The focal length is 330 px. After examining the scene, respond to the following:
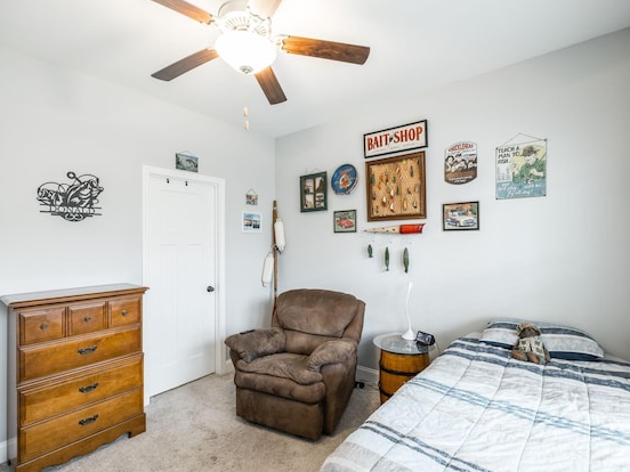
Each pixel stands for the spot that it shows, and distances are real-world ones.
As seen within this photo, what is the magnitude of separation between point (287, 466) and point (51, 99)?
3052mm

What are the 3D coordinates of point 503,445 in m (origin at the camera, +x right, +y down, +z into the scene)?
(0.70, 0.77, 1.18)

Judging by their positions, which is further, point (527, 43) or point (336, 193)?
point (336, 193)

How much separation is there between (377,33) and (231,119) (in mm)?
1954

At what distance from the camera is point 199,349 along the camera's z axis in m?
3.46

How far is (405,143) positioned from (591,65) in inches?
54.6

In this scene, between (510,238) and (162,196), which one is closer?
(510,238)

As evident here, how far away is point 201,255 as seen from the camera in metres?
3.49

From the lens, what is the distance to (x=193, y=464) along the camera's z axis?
82.8 inches

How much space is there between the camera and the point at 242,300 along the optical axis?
3789 mm

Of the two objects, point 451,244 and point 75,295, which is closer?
point 75,295

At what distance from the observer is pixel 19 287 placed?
7.53 feet

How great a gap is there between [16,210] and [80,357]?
3.61ft

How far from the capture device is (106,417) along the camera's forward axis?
2290mm

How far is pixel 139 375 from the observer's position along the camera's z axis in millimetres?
2475

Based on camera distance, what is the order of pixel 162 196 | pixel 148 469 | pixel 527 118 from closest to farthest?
pixel 148 469 < pixel 527 118 < pixel 162 196

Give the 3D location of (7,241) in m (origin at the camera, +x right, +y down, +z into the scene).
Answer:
(-2.06, 0.03, 2.26)

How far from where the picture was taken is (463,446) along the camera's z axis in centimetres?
119

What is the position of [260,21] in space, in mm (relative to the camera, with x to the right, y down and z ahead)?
(-251, -1005, 1540)

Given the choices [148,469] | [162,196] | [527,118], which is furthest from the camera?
[162,196]

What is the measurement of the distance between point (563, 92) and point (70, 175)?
12.1ft

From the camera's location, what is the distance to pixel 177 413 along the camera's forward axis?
275 centimetres

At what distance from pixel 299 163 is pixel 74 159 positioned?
2157 mm
